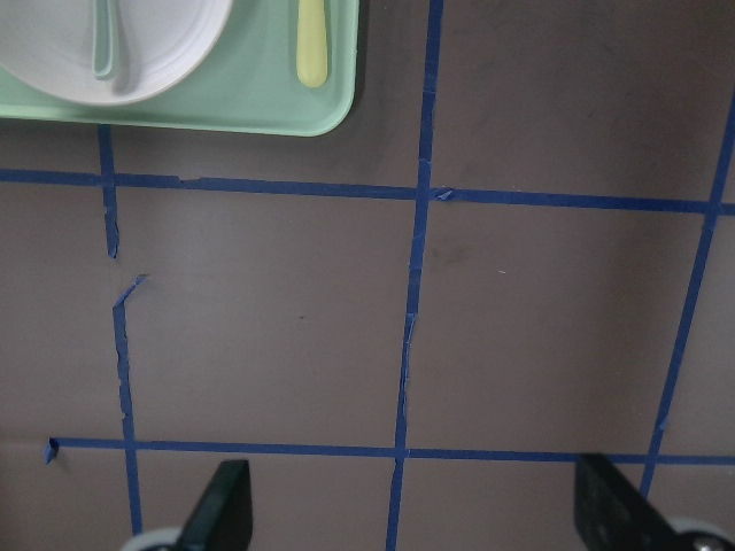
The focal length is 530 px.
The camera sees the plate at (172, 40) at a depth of three hundred eighty millimetres.
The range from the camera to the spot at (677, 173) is four hundred twenty-three millimetres.
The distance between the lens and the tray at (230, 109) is three hundred ninety-seven millimetres.
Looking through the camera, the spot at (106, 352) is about four hundred fifty-two millimetres away.
